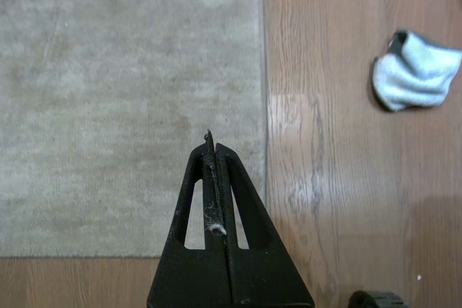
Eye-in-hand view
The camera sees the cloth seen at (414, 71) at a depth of 0.61 metres.
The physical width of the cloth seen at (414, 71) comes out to 0.15 metres.
